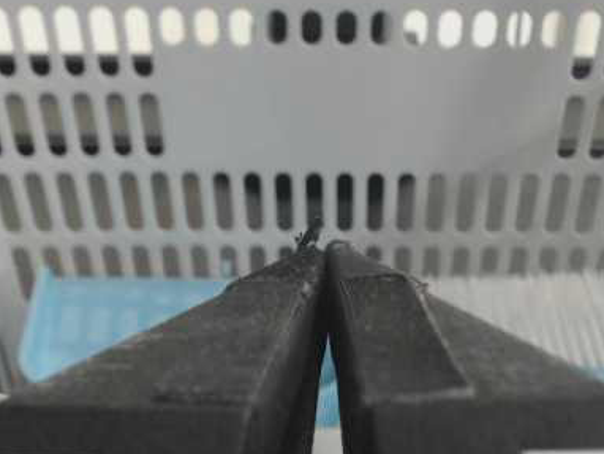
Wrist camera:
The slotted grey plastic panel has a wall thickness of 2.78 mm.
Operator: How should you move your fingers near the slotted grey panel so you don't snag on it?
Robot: Slowly, keeping the fingertips out of the slots
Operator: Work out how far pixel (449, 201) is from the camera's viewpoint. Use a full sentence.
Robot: The distance between the camera and pixel (449, 201) comes out to 20.7 inches.
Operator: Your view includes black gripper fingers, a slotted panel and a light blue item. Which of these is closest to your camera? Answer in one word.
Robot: Fingers
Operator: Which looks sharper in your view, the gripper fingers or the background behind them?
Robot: The gripper fingers
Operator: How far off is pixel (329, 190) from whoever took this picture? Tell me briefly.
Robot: Along the camera's viewing axis, pixel (329, 190) is 20.9 inches out.
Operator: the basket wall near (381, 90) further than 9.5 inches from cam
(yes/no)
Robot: Yes.
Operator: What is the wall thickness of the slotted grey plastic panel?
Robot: 2.78 mm
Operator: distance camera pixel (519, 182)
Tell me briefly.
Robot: The camera is separated from pixel (519, 182) by 20.3 inches.
